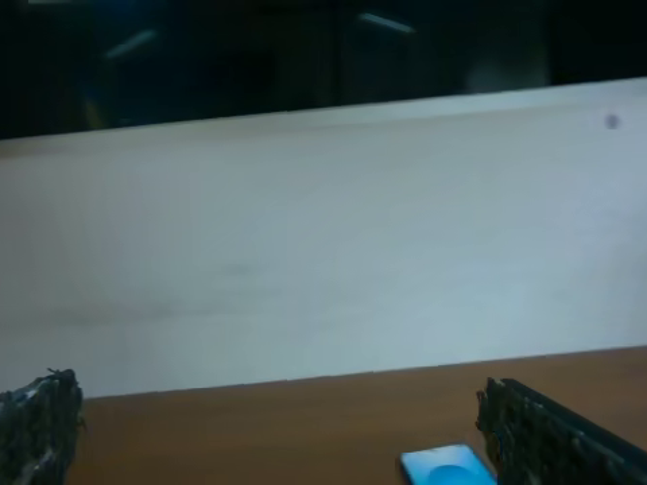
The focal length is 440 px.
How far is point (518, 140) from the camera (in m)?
0.599
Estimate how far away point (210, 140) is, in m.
0.593
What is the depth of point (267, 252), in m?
0.619
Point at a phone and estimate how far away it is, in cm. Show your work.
Pixel: (446, 465)
Edges: (402, 464), (483, 464)
Span in the image = 483 − 402 = 81 px
Actual span ≈ 7.8 cm
Distance = focal length × actual span / span in the image = 440 × 7.8 / 81 = 42.4 cm
